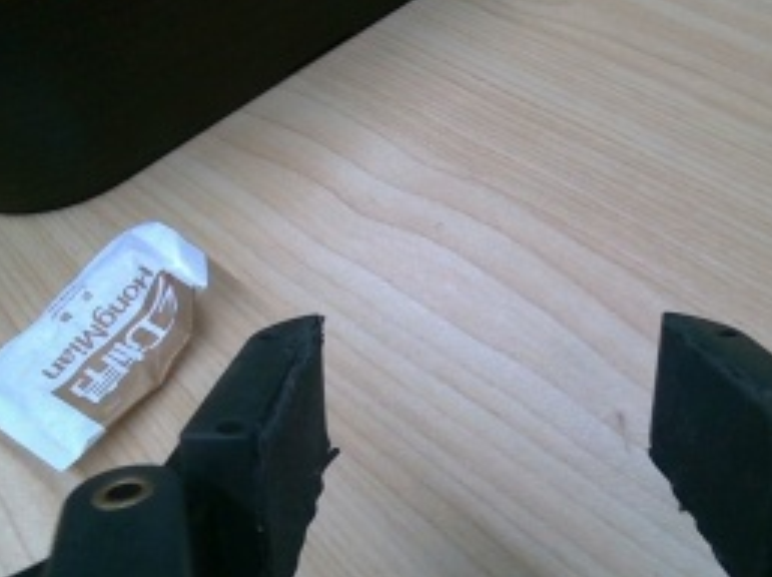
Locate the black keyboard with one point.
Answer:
black keyboard not visible
